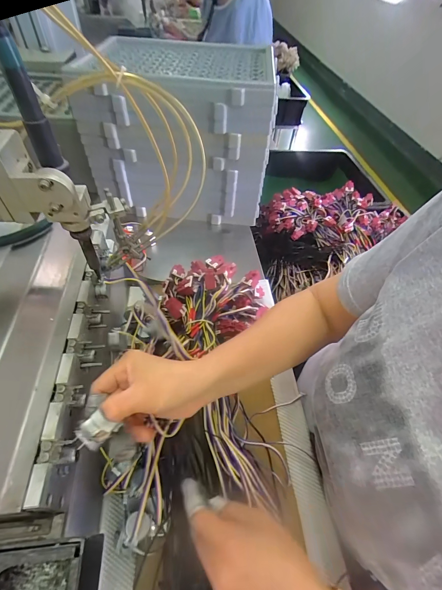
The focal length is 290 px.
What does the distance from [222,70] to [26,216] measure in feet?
1.809

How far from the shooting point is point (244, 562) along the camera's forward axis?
238 millimetres

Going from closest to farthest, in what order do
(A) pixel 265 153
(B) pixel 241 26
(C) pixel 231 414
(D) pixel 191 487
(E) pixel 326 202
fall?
(D) pixel 191 487, (C) pixel 231 414, (A) pixel 265 153, (E) pixel 326 202, (B) pixel 241 26

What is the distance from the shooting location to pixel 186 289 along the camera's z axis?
44.0 cm

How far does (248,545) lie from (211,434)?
0.131 m

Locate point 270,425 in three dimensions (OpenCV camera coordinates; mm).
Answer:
(67, 176, 392)

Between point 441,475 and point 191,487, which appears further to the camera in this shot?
point 191,487

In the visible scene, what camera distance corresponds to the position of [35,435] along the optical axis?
8.89 inches

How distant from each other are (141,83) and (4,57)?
0.103m

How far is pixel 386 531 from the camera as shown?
0.195 metres

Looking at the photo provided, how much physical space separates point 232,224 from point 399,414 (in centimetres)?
63.1

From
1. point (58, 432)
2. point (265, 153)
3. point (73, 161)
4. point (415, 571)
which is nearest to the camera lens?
point (415, 571)

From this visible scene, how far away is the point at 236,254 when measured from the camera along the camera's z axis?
79.5 centimetres

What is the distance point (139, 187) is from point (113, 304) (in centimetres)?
37.2

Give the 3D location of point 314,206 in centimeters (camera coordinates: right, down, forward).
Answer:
(27.0, -25.6, 83.9)

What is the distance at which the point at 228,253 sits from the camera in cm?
78.9

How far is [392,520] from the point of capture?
19.4 cm

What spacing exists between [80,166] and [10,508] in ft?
2.615

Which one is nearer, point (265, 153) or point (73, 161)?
point (265, 153)

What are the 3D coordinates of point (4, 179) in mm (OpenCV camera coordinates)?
(-157, -84, 211)

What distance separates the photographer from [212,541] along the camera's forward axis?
24.8 centimetres

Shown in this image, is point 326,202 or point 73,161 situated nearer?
point 73,161

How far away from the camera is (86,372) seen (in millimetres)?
293
